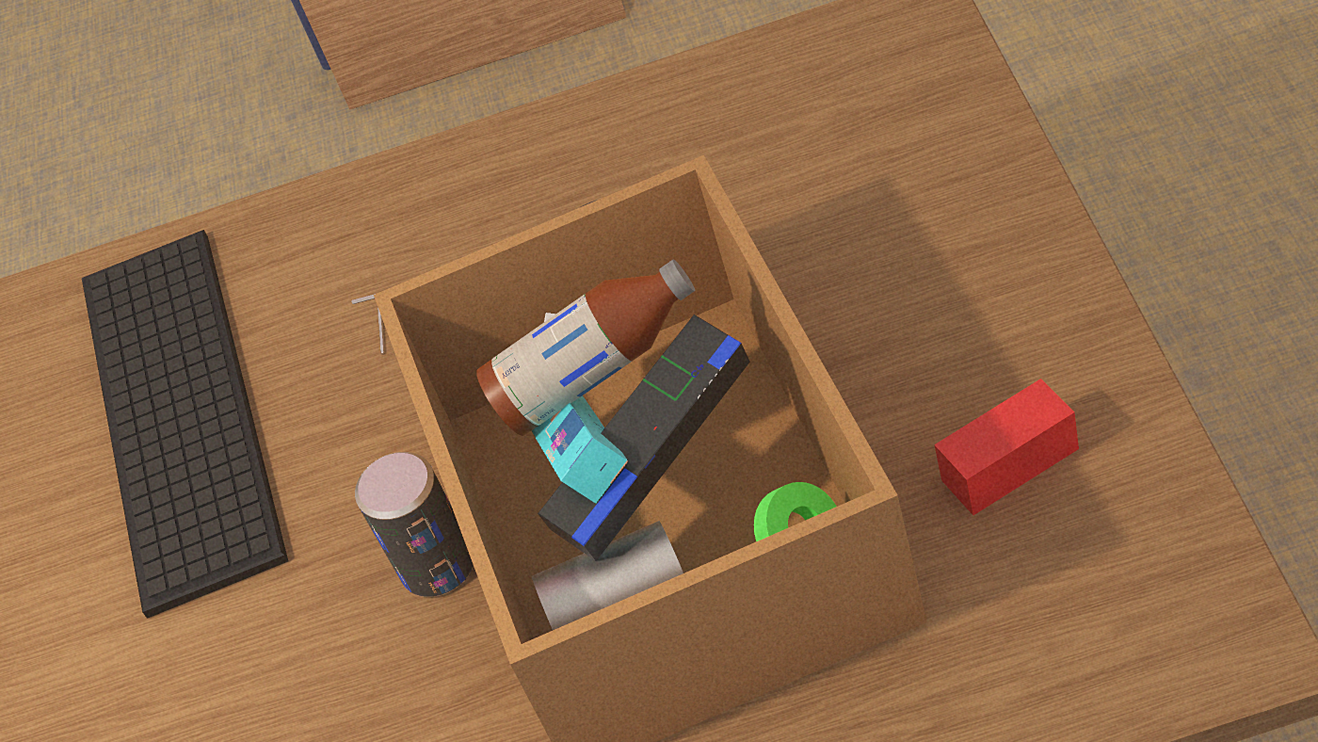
The Euclidean distance from the hex key at 379,321 to the can at 414,524 measures 0.34 m.
Between the box at 580,449 and the hex key at 379,321, the one that lies farther from the camera is the hex key.
From the viewpoint of this photo, the bottle at 580,346 is 1.61 m away.
From the lens, the can at 414,524 is about 1.65 m away.
Looking through the camera, pixel 1097,427 is about 1.69 m away.
